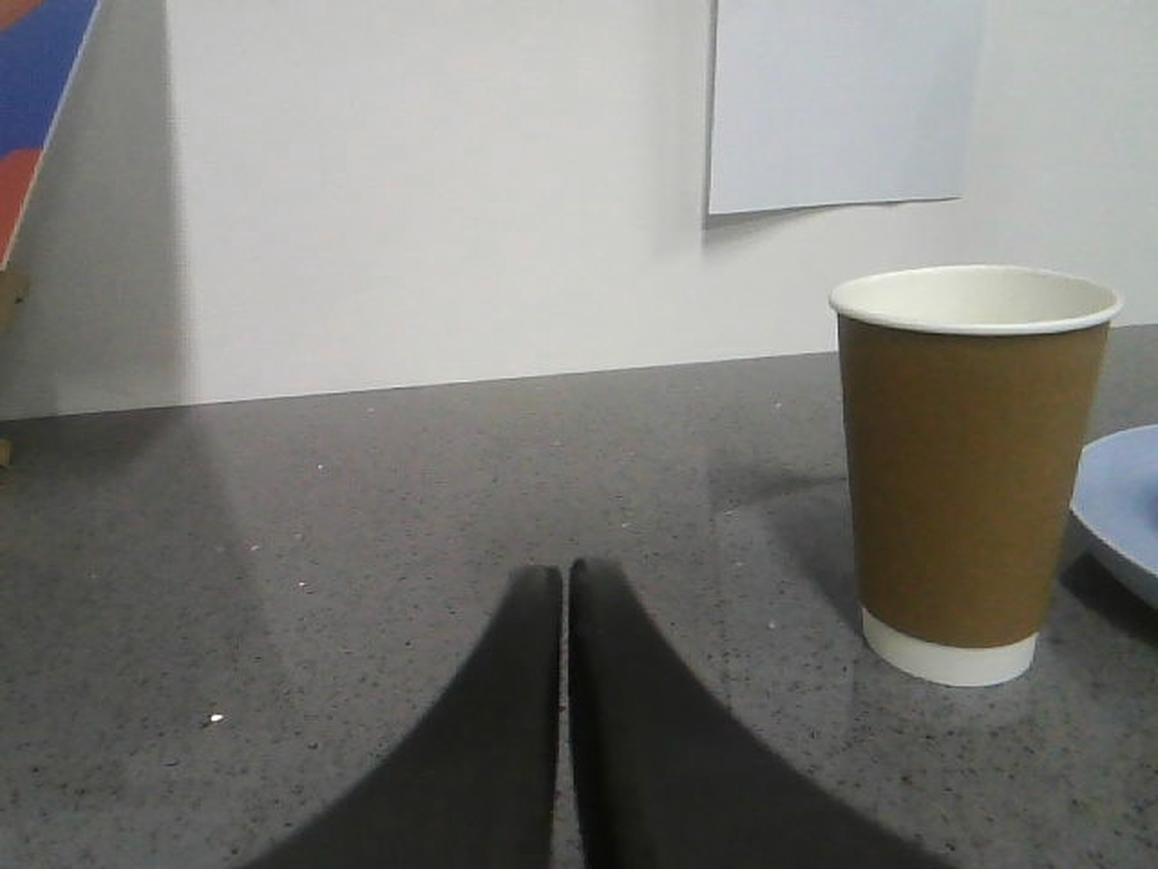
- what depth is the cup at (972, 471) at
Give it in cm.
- Its depth is about 28.3 centimeters.
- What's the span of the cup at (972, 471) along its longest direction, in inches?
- That's around 6.0 inches.
